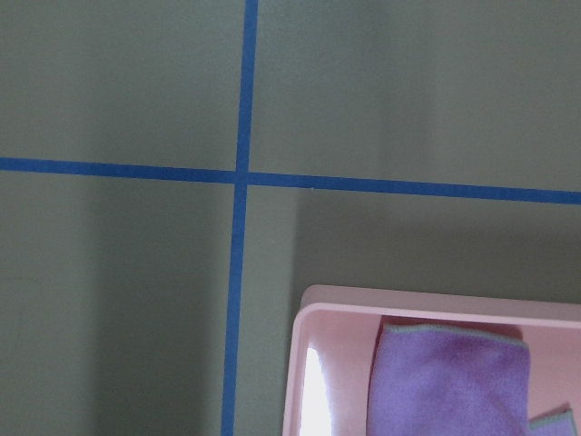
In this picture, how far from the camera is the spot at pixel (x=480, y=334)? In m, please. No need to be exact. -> 0.33 metres from the camera.
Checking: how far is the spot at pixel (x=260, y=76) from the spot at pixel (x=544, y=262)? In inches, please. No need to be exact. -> Best guess: 11 inches.
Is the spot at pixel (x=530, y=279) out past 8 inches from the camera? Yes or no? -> Yes.
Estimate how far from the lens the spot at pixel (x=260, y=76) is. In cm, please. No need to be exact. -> The depth is 33 centimetres.
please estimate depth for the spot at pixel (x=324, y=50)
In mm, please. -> The depth is 329 millimetres.
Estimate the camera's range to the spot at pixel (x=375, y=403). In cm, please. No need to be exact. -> Its depth is about 33 centimetres.
